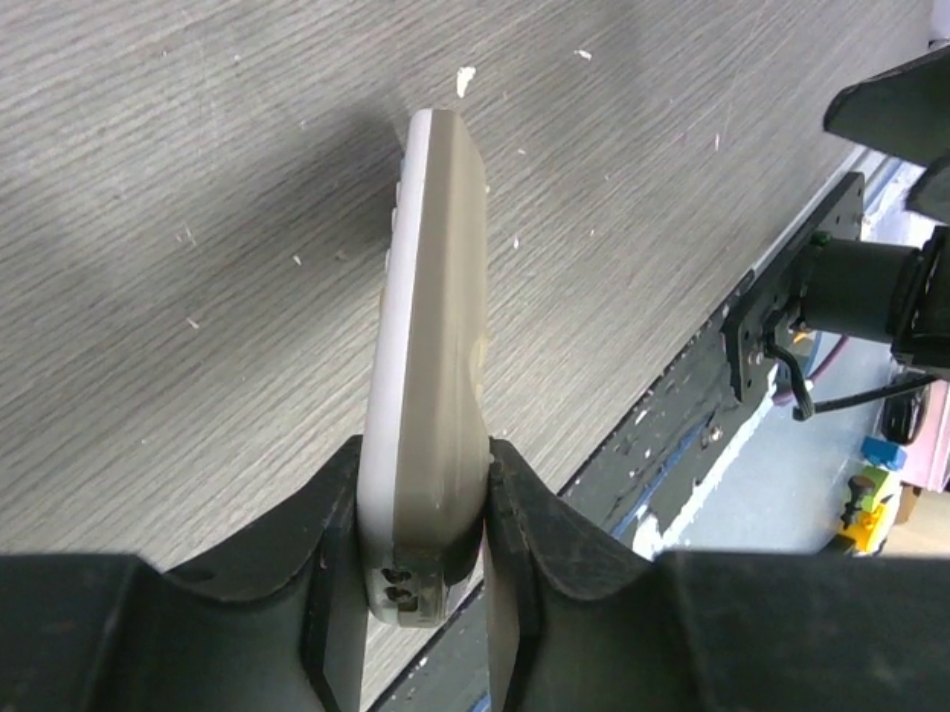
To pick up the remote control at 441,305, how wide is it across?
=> roughly 2.1 cm
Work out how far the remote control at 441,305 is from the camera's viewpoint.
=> Its depth is about 12.9 cm.
